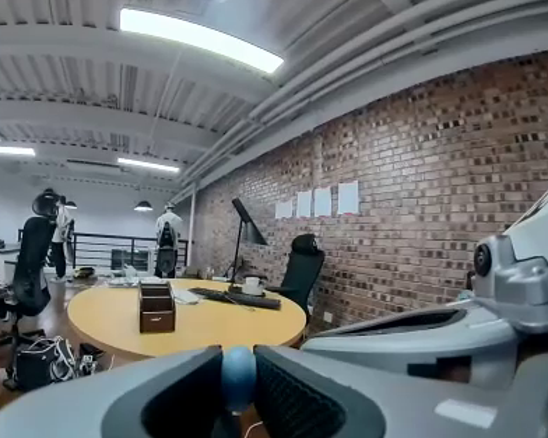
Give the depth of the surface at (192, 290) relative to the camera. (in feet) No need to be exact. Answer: Close to 3 feet.
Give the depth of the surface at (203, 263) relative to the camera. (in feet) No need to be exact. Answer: Close to 15 feet.
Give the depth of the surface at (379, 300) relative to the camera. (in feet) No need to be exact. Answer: Close to 5 feet.
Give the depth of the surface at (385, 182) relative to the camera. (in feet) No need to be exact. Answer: Close to 6 feet.
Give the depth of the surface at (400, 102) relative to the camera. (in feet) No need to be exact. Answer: Close to 6 feet.
